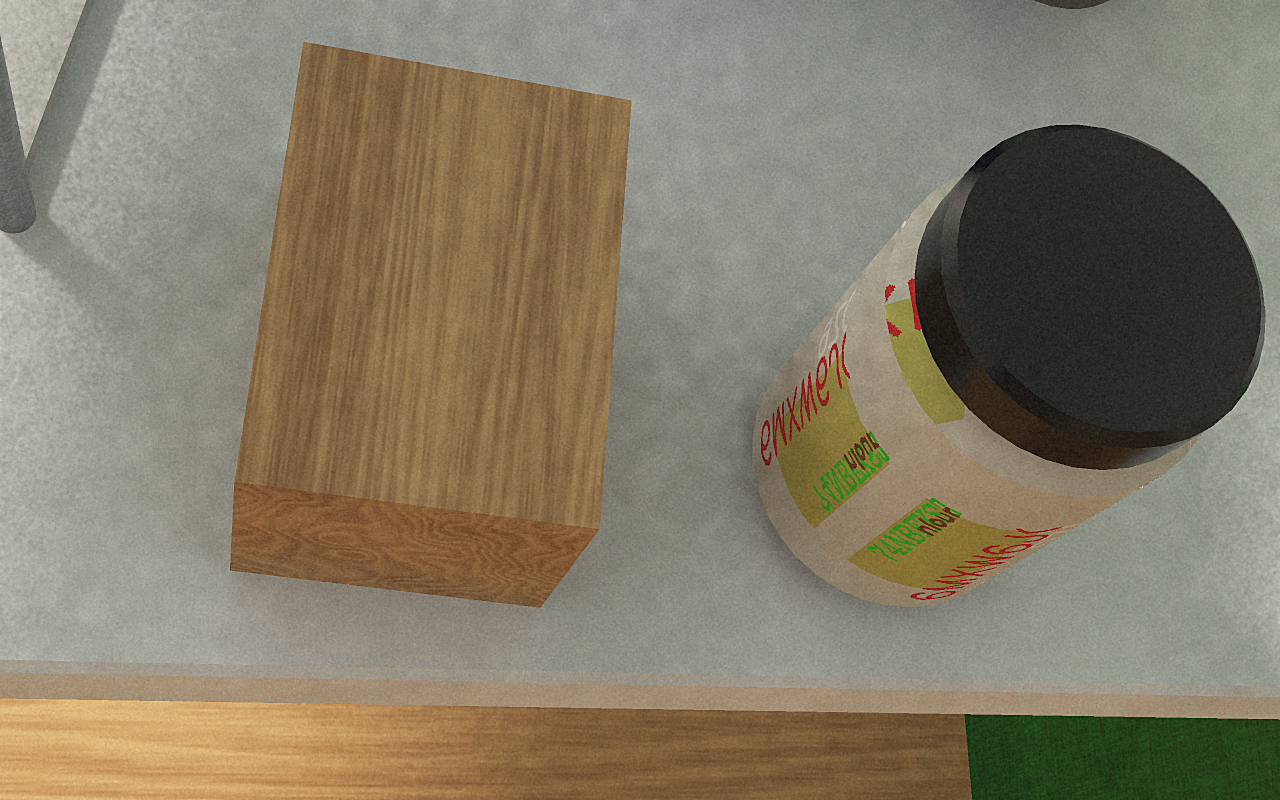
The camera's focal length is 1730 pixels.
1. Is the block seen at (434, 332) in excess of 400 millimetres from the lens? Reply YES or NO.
NO
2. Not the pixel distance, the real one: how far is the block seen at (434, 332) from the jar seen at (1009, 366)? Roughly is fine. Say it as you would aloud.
Ninety-eight millimetres
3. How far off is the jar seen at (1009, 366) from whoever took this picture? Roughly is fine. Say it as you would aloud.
Two hundred sixty-eight millimetres
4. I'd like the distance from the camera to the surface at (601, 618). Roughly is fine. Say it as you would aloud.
Three hundred forty-seven millimetres
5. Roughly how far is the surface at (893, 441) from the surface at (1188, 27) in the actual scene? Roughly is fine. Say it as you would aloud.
One hundred ninety-five millimetres
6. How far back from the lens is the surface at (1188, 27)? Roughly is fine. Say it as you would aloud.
Four hundred thirty-five millimetres
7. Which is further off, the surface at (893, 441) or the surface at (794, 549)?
The surface at (794, 549)
